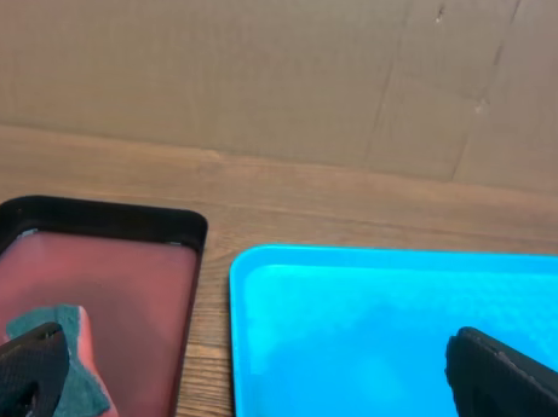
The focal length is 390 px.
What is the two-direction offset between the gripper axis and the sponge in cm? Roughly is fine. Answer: left: 10 and down: 12
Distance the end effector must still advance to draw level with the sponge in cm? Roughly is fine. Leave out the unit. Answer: 8
